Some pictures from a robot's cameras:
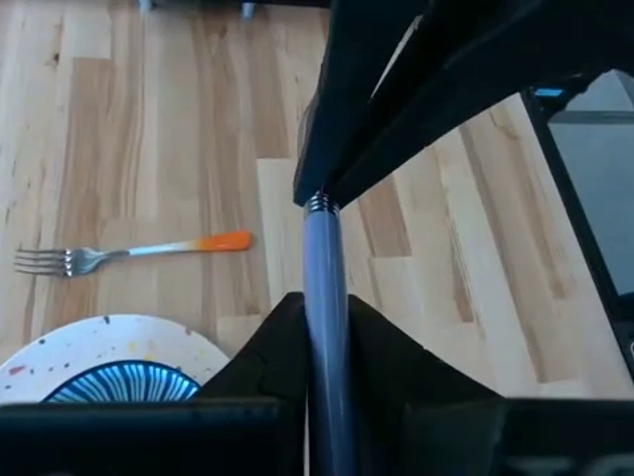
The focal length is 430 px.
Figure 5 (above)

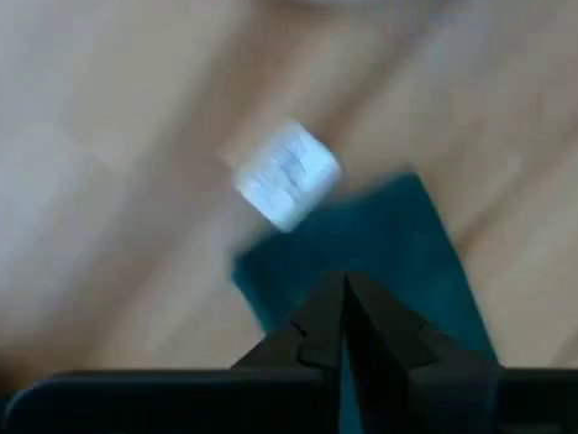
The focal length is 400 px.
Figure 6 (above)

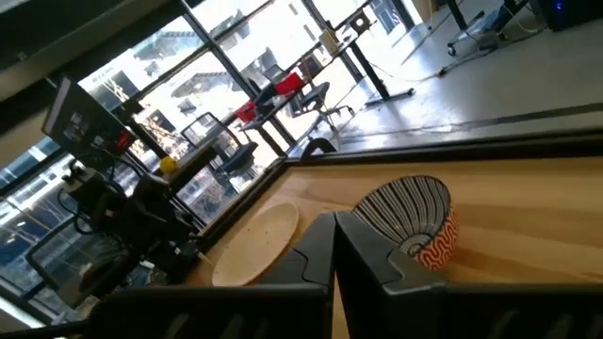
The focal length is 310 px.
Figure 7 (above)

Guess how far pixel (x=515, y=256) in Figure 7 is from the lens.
Maybe 25.5 cm.
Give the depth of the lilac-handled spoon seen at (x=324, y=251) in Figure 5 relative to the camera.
9.3 cm.
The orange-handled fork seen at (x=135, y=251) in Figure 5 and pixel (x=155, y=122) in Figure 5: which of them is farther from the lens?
That's pixel (x=155, y=122) in Figure 5.
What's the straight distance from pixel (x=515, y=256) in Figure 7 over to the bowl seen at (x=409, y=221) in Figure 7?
I get 11.4 cm.
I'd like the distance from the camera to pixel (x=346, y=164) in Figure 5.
Roughly 9.8 cm.
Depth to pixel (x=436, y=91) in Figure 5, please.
Its depth is about 8.8 cm.
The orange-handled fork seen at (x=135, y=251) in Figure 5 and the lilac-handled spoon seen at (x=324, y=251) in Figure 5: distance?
27.2 cm or so.
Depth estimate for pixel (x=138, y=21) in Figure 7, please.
It's about 329.1 cm away.
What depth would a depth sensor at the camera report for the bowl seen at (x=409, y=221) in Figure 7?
I'd say 35.2 cm.
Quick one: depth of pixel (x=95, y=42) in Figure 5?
Approximately 39.1 cm.
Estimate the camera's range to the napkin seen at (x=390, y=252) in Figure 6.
23.4 cm, roughly.
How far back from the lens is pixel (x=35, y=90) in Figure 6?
The camera is 23.2 cm from pixel (x=35, y=90) in Figure 6.
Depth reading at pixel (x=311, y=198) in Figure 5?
The camera is 10.2 cm from pixel (x=311, y=198) in Figure 5.
